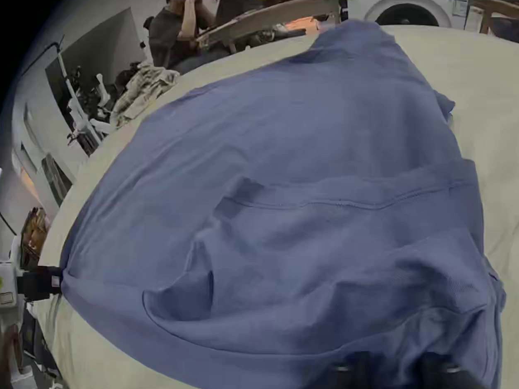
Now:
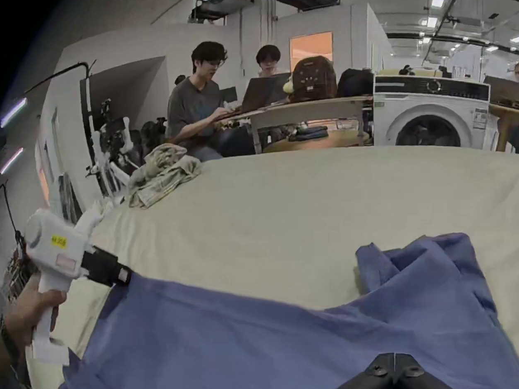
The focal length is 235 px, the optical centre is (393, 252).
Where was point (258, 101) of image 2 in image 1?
[231, 14]
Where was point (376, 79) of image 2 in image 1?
out of view
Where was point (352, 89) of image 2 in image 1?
out of view
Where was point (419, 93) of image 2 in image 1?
out of view
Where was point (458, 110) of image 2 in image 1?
out of view
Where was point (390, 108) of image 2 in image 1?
out of view
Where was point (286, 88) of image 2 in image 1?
out of view
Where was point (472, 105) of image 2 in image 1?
out of view
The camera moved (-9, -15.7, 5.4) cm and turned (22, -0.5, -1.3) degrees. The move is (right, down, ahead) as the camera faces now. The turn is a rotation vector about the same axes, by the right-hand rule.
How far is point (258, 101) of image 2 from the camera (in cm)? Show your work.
Match in image 1: (231, 14)
Lens distortion: too large to triangulate
Depth by eye ≈ 105.8 cm
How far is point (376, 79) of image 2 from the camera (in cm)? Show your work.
Match in image 1: out of view, so can't triangulate
Depth by eye ≈ 94.4 cm
